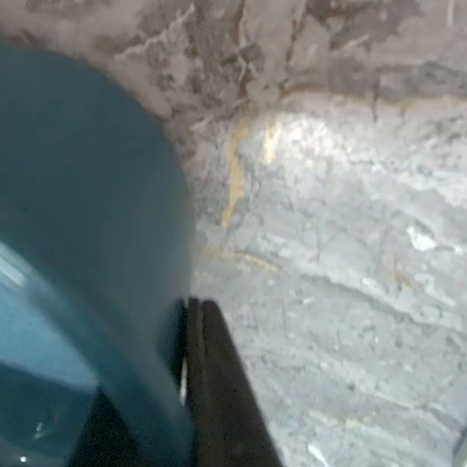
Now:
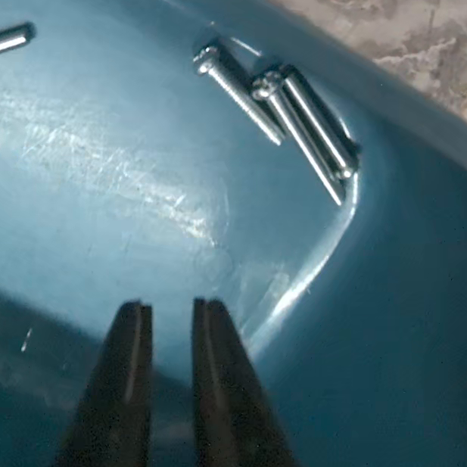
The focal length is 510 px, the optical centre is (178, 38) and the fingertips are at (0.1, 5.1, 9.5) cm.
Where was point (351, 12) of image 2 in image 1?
[67, 11]
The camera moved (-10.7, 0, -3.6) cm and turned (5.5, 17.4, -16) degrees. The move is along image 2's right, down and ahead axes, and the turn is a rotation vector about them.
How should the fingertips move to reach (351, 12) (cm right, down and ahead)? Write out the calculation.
Match in image 1: (67, 11)
Lens distortion: small
Corrected for the turn = (67, 11) rotated by (-5.5, -17.4, 16) degrees = (-103, 3)
Disparity in x = -103 − 351 = -454 px
Pixels from centre = -103 − 178 = -281 px
Depth = (focal length × move right − pixels from centre × move ahead) / disparity = (510 × (-10.7) − (-281) × (-3.6)) / (-454) = (-5457 − 1011.6) / (-454) = -6468.6 / (-454) = 14.2 cm
Right of the camera = (x − centre x) × depth / focal length = (351 − 178) × 14.2 / 510 = 4.8 cm
Down from the camera = (y − centre y) × depth / focal length = (12 − 38) × 14.2 / 510 = -0.7 cm
From the fingertips = (right, down, depth) − fingertips = (4.8, -0.7, 14.2) − (0.1, 5.1, 9.5) = (4.7, -5.8, 4.7) cm
Between the fingers? no
